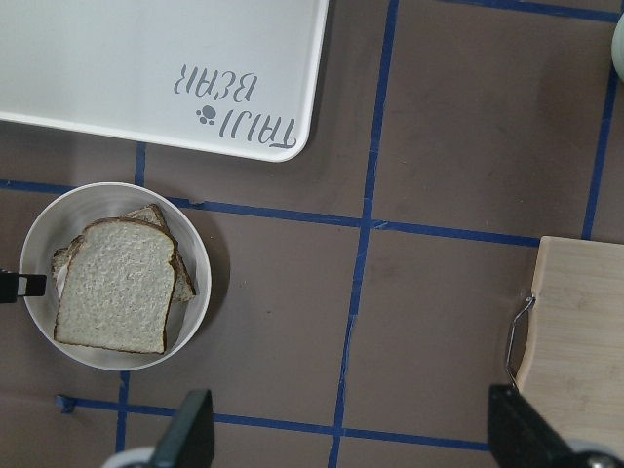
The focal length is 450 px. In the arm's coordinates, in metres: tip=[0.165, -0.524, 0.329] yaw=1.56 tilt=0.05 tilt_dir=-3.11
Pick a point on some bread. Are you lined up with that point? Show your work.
Bread: at (120, 280)
Spot straight below the gripper: (327, 269)
Offset right in the picture: about -0.208 m
Offset up in the picture: about 0.001 m
Picture right, in the arm's axes = (cos(yaw), sin(yaw)) = (cos(1.56), sin(1.56)) = (0.011, 1.000)
Picture up, in the arm's axes = (-sin(yaw), cos(yaw)) = (-1.000, 0.011)
Move = offset right * picture right + offset up * picture up = -0.208 * (0.011, 1.000) + 0.001 * (-1.000, 0.011) = (-0.003, -0.208) m
New position = tip + move = (0.165, -0.524) + (-0.003, -0.208) = (0.162, -0.732) m
Distance to move = sqrt((-0.003)^2 + (-0.208)^2) = 0.208 m
Lined up (within 0.02 m)? 0.208 >= 0.02, so no
